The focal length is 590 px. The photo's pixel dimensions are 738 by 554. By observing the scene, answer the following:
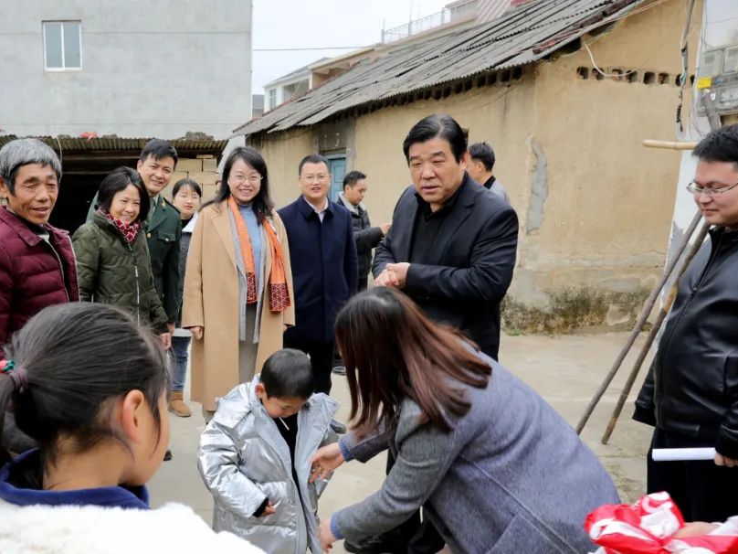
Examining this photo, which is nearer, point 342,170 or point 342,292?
point 342,292

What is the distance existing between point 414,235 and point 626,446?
2019mm

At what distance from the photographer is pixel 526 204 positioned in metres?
5.78

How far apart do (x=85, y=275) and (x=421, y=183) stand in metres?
1.75

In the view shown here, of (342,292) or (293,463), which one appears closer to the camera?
(293,463)

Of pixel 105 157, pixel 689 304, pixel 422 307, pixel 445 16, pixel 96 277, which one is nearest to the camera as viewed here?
pixel 689 304

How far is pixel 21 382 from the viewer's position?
845mm

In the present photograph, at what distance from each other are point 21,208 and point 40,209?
2.5 inches

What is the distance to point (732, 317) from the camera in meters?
1.78

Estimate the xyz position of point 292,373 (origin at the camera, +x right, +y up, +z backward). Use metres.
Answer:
(-0.26, -0.33, -2.04)

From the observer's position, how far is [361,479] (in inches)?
119

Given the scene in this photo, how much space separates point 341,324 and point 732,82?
11.1 feet

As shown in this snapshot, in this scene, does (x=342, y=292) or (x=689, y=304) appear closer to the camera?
(x=689, y=304)

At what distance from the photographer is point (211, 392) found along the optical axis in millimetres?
3054

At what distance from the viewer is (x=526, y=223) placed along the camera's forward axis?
5.82m

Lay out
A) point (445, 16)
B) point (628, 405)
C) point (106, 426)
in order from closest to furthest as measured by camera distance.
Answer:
1. point (106, 426)
2. point (628, 405)
3. point (445, 16)

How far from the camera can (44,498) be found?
0.81 metres

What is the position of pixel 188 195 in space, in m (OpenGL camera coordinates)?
(-1.38, 0.63, -4.56)

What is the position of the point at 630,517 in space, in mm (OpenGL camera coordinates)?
(528, -485, -1187)

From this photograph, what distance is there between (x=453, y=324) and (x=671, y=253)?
9.43ft

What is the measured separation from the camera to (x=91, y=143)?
7668 millimetres

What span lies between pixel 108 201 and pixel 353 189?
255 cm

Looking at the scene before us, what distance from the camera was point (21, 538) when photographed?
0.78 m
